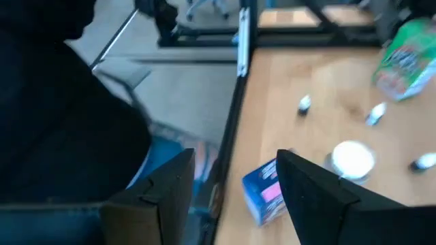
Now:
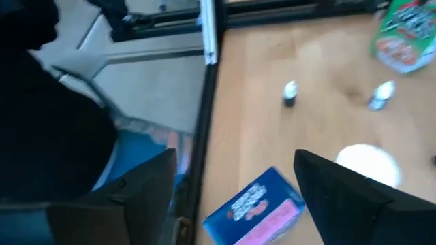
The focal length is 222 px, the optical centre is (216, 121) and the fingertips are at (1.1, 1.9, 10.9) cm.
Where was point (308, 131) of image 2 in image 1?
[315, 137]
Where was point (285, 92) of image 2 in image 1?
[300, 105]
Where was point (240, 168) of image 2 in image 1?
[260, 157]
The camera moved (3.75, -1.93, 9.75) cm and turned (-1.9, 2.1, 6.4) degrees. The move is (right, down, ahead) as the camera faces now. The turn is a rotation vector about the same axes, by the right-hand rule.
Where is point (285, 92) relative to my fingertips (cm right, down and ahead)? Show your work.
Match in image 1: (300, 105)
Lens distortion: small
Corrected for the turn = (300, 105) rotated by (1.9, -2.1, -6.4) degrees = (288, 89)
Parallax in x = 288 - 285 = 3 px, too small to triangulate
Depth by eye ≈ 33.4 cm
Right of the camera = (x - centre x) * depth / focal length = (285 - 216) * 33.4 / 222 = 10.4 cm
Down from the camera = (y - centre y) * depth / focal length = (92 - 121) * 33.4 / 222 = -4.4 cm
Offset = (right, down, depth) - fingertips = (10.4, -4.4, 33.4) - (1.1, 1.9, 10.9) = (9.3, -6.3, 22.5) cm
Would the fingertips close on that exact spot? no
